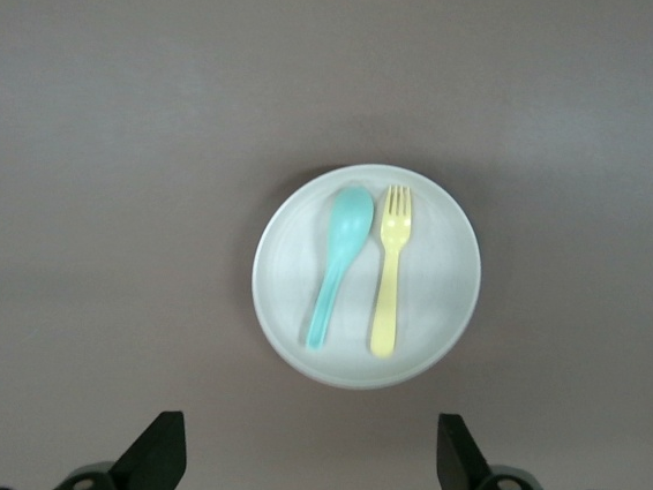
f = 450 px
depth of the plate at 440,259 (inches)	15.6
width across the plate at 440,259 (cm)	19.5
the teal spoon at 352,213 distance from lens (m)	0.365
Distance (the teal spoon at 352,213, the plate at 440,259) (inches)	3.7
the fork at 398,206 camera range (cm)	37.5
